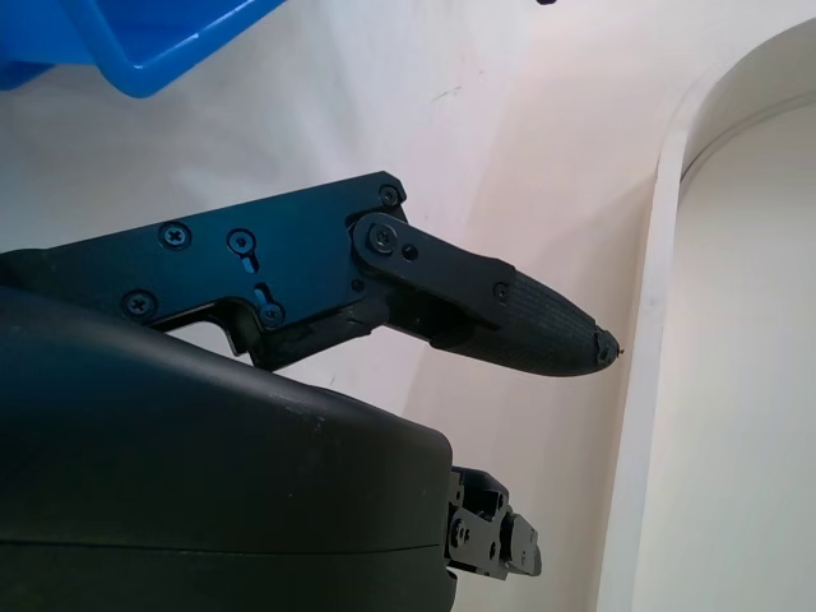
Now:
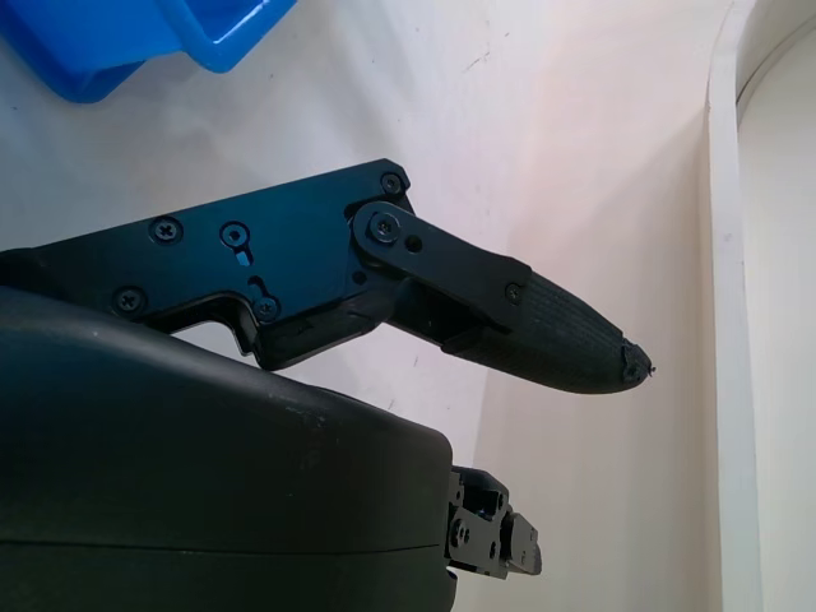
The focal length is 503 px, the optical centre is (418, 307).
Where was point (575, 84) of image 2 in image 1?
[541, 130]
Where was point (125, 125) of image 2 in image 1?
[40, 120]
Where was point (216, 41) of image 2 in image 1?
[137, 66]
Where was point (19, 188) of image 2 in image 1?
out of view
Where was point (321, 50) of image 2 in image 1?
[281, 65]
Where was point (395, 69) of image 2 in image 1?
[359, 92]
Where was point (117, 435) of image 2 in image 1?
on the gripper
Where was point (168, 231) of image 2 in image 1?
on the gripper
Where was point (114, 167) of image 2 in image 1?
[20, 163]
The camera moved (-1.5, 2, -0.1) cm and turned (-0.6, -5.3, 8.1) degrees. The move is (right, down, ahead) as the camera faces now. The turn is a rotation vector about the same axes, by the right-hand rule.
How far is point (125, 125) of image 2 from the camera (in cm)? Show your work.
Match in image 1: (40, 120)
Lens distortion: small
With the camera's turn undone = (40, 120) rotated by (0.6, 5.3, -8.1) degrees = (86, 175)
Parallax in y = 175 − 125 = 50 px
Pixels from centre = 175 − 307 = -132 px
Depth = (focal length × move down − pixels from centre × move ahead) / parallax = (503 × 2 − (-132) × (-0.1)) / 50 = (1006 − 13.2) / 50 = 992.8 / 50 = 19.9 cm
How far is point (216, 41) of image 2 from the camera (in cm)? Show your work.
Match in image 1: (137, 66)
Lens distortion: small
With the camera's turn undone = (137, 66) rotated by (0.6, 5.3, -8.1) degrees = (164, 108)
Parallax in y = 108 − 41 = 67 px
Pixels from centre = 108 − 307 = -199 px
Depth = (focal length × move down − pixels from centre × move ahead) / parallax = (503 × 2 − (-199) × (-0.1)) / 67 = (1006 − 19.9) / 67 = 986.1 / 67 = 14.7 cm
